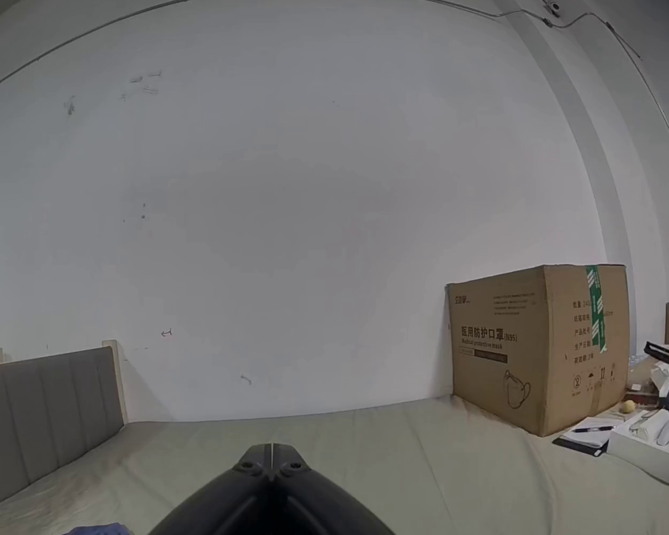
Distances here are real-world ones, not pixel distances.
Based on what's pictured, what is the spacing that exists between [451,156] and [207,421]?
1.749 m

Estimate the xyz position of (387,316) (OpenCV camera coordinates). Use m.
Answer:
(0.230, 0.206, 1.295)

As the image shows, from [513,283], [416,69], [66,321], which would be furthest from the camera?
[416,69]

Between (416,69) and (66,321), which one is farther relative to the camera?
(416,69)

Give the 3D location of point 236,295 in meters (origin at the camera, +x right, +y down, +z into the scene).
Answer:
(-0.403, 0.113, 1.205)

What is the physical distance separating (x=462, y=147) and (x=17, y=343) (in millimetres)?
2630

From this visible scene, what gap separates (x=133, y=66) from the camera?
1.326 m

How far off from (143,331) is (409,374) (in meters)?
1.196

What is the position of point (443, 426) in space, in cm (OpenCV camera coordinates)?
(38.9, 51.1, 89.2)

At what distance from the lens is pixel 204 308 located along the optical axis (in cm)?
117.3

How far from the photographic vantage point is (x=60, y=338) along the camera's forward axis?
1.016 meters

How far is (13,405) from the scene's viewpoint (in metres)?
0.411

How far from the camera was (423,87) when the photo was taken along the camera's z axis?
1.560 m

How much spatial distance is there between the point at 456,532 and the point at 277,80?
6.089 feet

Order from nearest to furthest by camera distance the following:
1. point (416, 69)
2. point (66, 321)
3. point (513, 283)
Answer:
point (513, 283)
point (66, 321)
point (416, 69)

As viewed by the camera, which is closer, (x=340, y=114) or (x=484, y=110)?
(x=340, y=114)

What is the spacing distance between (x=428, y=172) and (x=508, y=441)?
1.205 m

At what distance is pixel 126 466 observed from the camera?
0.596 metres

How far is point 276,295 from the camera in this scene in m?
1.232

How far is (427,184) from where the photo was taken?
143.6 centimetres

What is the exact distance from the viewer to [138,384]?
3.488 ft

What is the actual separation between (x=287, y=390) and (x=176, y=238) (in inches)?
32.45

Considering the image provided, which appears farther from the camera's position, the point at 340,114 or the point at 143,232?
the point at 340,114
